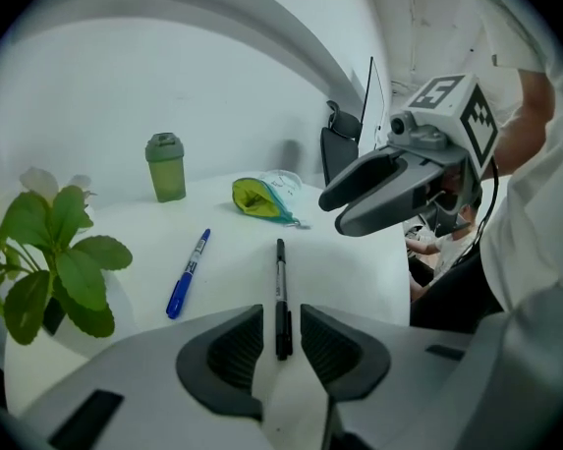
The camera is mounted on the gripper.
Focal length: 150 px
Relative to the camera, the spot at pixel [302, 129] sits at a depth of 90 centimetres.
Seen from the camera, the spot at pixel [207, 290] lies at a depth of 14 centimetres.
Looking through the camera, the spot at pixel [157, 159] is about 24 centimetres away.
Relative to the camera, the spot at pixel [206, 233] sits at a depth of 21 centimetres.
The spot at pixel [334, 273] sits 18 centimetres from the camera.
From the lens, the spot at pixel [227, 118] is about 52 centimetres away.
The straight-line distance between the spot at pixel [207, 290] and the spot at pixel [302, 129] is 107 centimetres.
